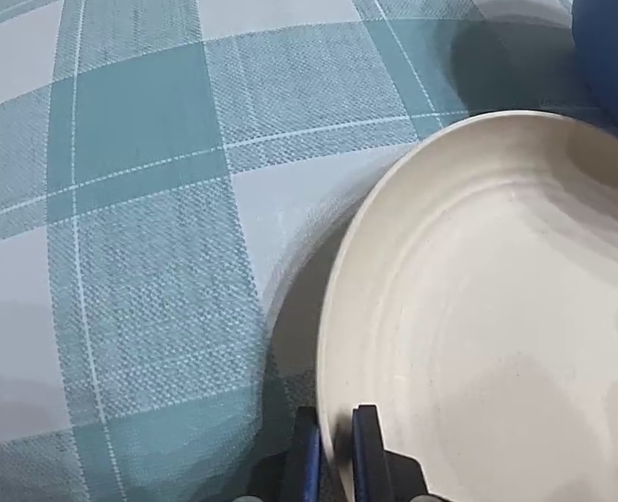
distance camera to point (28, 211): 15.1 centimeters
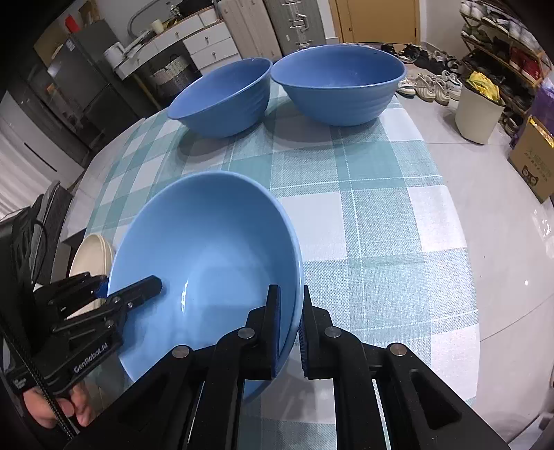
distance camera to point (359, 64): 22.0 centimeters
